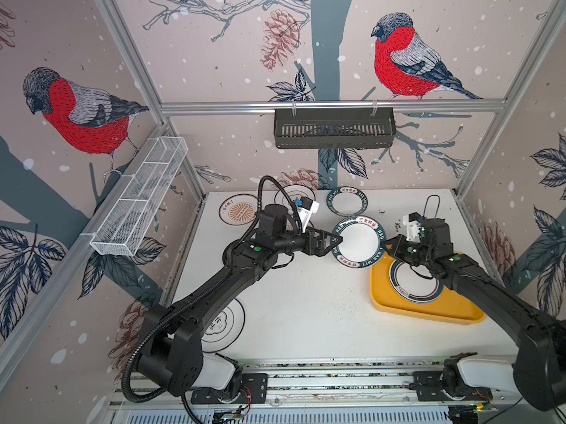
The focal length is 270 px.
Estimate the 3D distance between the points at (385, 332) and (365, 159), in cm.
67.3
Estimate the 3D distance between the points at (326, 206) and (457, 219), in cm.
54.7
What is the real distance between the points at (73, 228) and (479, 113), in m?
1.276
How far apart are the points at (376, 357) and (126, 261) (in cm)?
79.7
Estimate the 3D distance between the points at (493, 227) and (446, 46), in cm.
65.8
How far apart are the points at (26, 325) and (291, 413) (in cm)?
60.4
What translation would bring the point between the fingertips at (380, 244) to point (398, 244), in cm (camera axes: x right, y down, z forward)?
2.5, -1.1, -10.7
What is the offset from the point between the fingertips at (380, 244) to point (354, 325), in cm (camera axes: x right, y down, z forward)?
-8.0, 25.6, 0.7
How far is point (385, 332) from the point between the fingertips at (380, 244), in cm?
27.5
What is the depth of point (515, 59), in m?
0.845
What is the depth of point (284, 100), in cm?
95.4
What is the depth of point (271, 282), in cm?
94.4
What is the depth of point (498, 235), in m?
1.006
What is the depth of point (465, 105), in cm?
93.7
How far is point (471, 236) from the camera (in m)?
1.080
